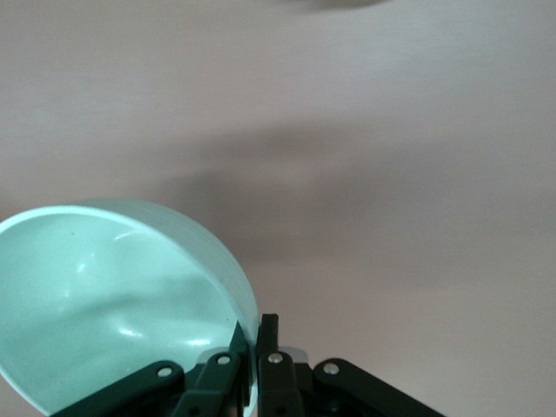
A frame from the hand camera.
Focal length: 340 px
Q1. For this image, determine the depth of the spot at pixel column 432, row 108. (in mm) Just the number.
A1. 270

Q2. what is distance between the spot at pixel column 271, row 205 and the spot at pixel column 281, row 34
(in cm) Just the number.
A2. 14.8

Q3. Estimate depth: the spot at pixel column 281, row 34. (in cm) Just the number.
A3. 27.0

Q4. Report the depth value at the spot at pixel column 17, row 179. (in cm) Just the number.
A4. 36.5

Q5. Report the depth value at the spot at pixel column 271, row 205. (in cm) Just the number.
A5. 32.3

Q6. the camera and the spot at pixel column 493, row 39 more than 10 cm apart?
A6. Yes

